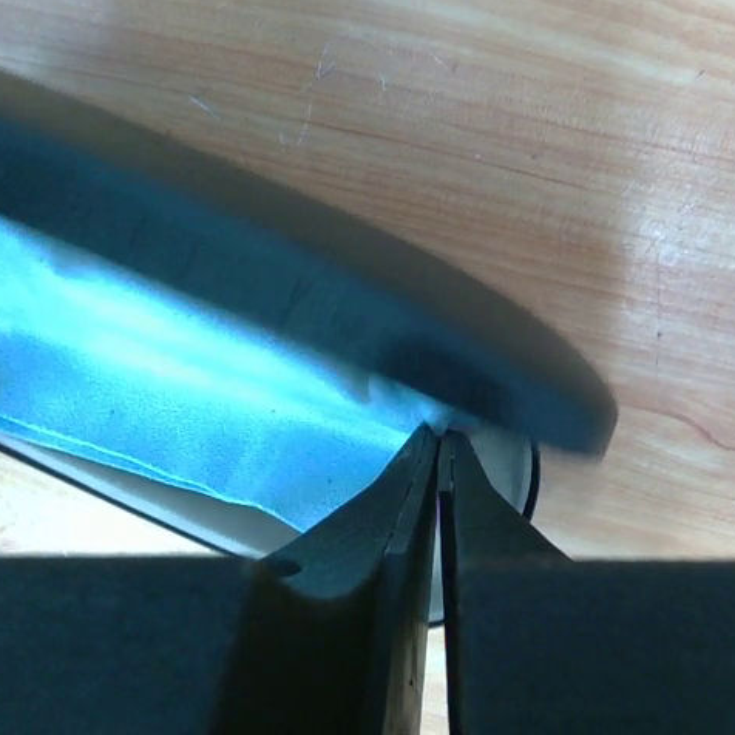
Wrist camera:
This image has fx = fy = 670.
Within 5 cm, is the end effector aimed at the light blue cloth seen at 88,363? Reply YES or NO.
NO
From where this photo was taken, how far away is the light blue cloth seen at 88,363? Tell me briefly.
15.5 cm from the camera.
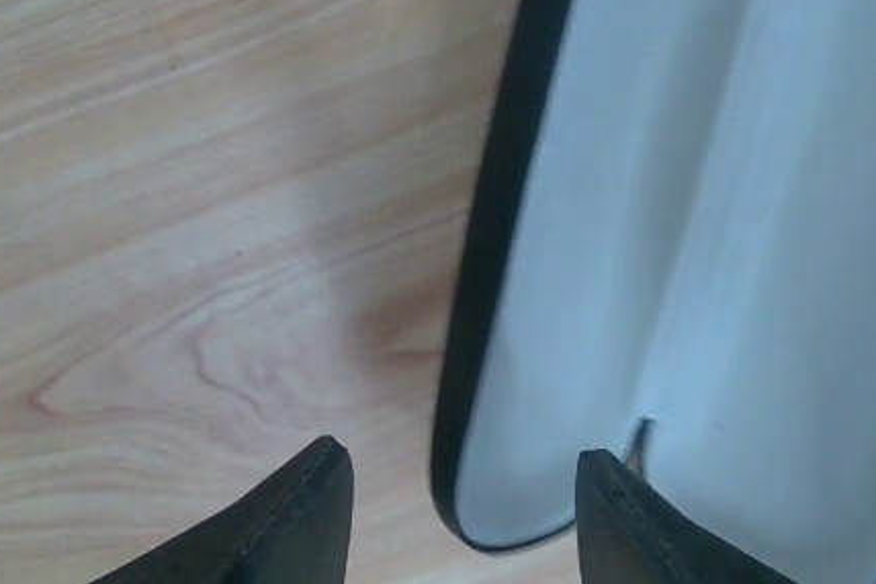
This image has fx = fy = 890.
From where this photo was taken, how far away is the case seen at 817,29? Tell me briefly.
18.2 cm from the camera.
